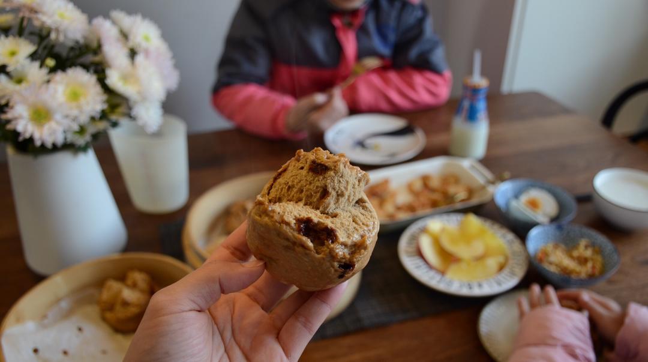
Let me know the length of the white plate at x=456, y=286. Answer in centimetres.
approximately 16.2 cm
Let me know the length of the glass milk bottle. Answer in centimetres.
approximately 17.5 cm
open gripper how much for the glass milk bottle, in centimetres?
approximately 5.4 cm
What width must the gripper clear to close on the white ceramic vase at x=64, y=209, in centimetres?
approximately 11.8 cm
